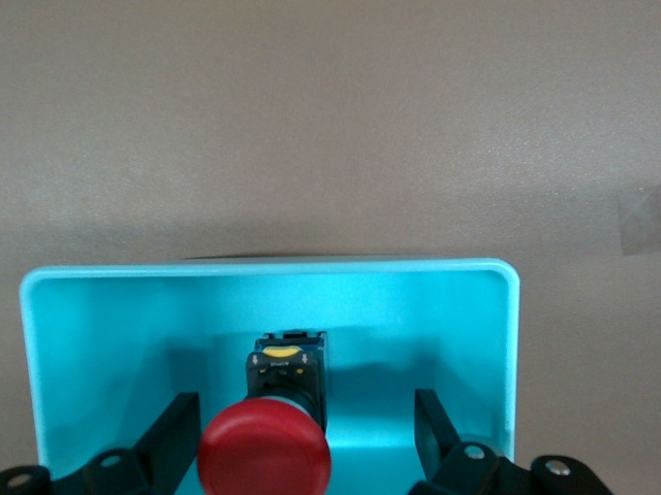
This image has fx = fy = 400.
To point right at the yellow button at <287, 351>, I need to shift 0.01 m left and 0.03 m up.
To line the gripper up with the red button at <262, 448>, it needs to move 0.01 m left.
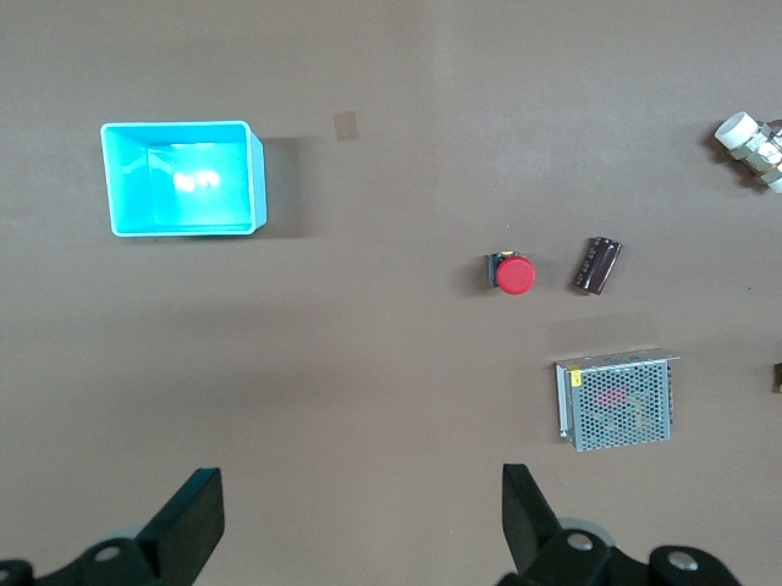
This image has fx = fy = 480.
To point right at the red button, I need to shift 0.13 m right and 0.06 m up.
